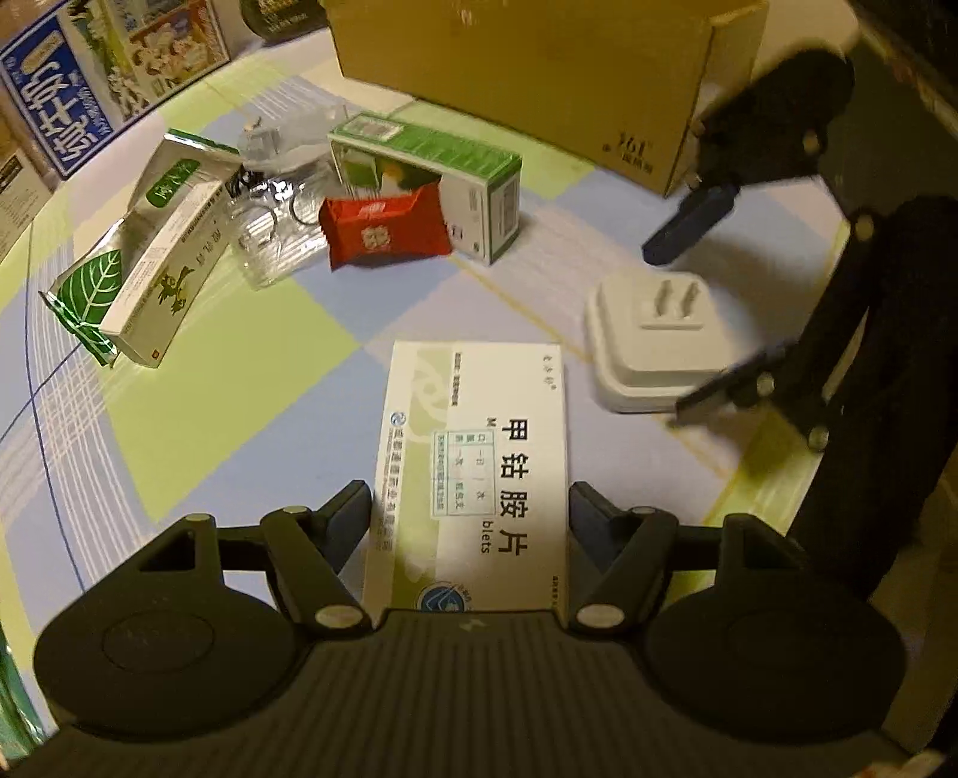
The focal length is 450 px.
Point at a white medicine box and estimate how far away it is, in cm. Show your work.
Position in the image: (472, 472)
Endpoints: (375, 481), (566, 481)
Size in the image = 566 - 375 = 191 px
Physical size ≈ 7.2 cm
Distance = focal length · physical size / size in the image = 450 · 7.2 / 191 = 17.0 cm
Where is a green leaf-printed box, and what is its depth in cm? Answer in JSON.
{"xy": [129, 280], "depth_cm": 20.5}
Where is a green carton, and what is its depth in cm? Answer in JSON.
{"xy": [431, 179], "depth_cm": 20.4}
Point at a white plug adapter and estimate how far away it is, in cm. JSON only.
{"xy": [655, 341], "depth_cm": 18.0}
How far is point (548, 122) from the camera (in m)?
0.268
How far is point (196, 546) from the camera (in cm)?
7.3
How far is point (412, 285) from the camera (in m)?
0.232
